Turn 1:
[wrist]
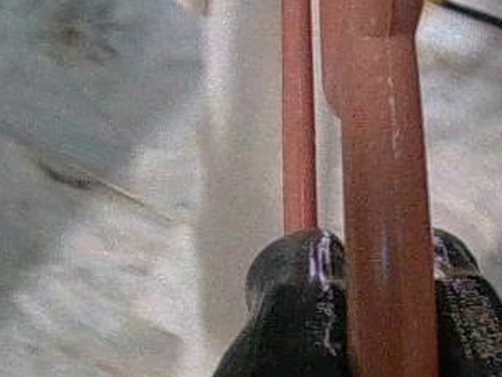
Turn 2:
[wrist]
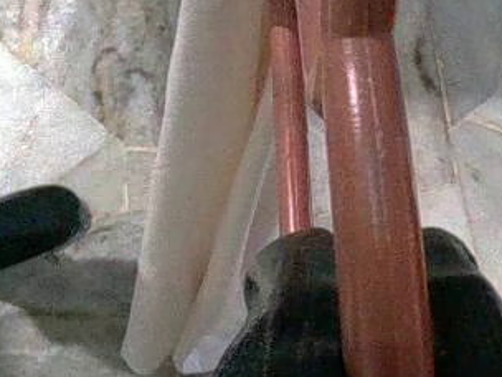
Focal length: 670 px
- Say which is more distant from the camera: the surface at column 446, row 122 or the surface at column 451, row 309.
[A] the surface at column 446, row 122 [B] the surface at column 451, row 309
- [A] the surface at column 446, row 122
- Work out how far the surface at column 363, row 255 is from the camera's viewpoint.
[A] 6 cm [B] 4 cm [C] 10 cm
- [A] 6 cm
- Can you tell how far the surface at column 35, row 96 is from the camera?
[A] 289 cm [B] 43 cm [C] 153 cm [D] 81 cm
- [D] 81 cm
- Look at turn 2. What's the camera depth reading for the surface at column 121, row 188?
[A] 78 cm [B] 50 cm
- [A] 78 cm
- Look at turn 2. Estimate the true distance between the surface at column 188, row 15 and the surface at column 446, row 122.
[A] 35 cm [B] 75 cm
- [B] 75 cm
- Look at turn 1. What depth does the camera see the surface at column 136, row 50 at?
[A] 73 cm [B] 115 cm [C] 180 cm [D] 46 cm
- [B] 115 cm
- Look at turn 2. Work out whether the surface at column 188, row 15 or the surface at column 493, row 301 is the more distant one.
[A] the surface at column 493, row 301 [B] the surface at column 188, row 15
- [B] the surface at column 188, row 15
